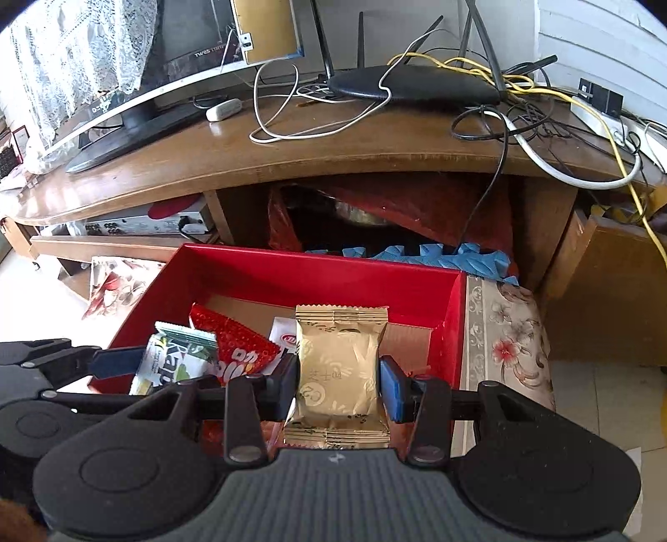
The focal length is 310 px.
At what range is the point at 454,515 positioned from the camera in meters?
0.039

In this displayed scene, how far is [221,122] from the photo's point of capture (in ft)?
1.332

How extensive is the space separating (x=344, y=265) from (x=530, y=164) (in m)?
0.195

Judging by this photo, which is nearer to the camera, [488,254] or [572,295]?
[572,295]

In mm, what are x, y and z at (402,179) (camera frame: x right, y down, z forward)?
(80, -135, 357)

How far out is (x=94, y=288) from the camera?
1.313 feet

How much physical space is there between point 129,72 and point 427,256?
584 millimetres

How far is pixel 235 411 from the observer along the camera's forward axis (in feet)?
0.237

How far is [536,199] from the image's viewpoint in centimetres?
34.8

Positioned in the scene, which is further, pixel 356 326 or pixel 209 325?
pixel 209 325

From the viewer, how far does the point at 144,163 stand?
362 mm

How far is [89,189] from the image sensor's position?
36.5 centimetres

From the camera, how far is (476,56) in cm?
37.4

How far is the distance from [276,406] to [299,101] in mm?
448

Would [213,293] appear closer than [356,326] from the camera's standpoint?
No

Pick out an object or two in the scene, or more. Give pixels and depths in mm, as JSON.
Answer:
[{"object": "gold foil packet", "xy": [339, 371], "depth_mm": 136}]

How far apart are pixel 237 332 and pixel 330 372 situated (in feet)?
0.432

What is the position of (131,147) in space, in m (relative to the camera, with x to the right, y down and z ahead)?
(-0.370, -0.257, 0.429)
